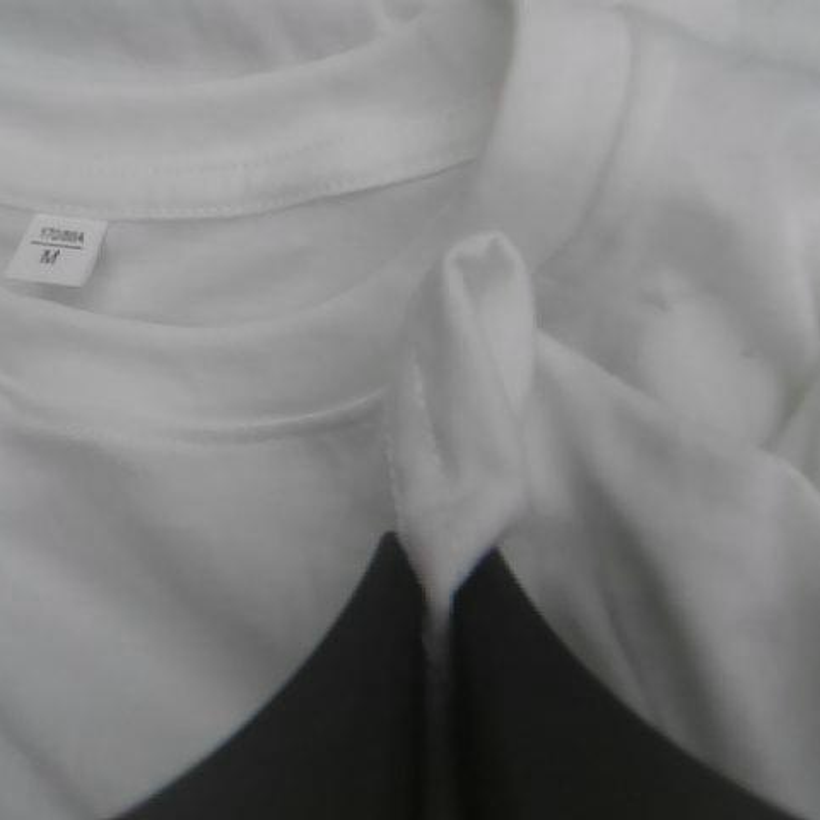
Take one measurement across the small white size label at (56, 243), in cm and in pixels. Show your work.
True size ~ 1.4 cm
Edges: (52, 283), (59, 215)
Apparent size = sqrt((59 - 52)**2 + (283 - 215)**2) = 68 px
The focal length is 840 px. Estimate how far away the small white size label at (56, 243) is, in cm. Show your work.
Depth = focal length * true size / apparent size = 840 * 1.4 / 68 = 17.3 cm
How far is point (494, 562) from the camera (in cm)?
10.5
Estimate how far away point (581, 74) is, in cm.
14.2
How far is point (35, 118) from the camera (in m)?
0.17
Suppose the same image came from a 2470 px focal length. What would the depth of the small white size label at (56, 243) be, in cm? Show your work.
Depth = focal length * true size / apparent size = 2470 * 1.4 / 68 = 50.9 cm
